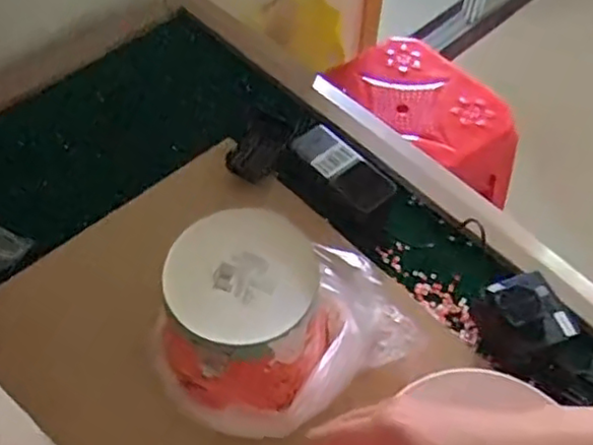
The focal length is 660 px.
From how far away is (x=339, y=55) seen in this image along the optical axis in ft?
4.28

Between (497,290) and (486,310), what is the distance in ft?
0.07

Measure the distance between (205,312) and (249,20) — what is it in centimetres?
84.2

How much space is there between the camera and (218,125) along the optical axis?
0.82 meters

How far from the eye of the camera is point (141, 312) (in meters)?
0.75

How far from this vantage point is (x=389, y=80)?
1121 millimetres

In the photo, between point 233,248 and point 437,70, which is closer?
point 233,248

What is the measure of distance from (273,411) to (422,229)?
0.28 metres

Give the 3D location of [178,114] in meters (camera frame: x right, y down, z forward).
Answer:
(-0.147, -0.135, 0.821)

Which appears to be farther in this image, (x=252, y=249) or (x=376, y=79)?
(x=376, y=79)

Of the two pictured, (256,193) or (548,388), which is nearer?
(548,388)

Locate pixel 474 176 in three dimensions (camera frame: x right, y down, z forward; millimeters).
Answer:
(283, -73, 1070)

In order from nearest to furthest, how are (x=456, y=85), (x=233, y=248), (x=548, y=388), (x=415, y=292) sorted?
(x=233, y=248), (x=548, y=388), (x=415, y=292), (x=456, y=85)

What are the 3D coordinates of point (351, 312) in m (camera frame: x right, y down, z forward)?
(0.055, 0.090, 0.662)

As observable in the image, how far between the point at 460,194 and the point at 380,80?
15.84 inches

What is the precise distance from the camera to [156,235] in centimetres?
75.9

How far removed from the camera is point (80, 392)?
27.79 inches

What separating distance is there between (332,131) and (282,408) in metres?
0.35

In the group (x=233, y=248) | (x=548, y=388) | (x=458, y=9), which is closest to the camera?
(x=233, y=248)

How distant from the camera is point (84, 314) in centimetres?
72.3

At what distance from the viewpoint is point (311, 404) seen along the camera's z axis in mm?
587

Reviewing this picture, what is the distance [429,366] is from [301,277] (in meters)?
0.18

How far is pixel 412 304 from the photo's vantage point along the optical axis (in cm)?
69.5
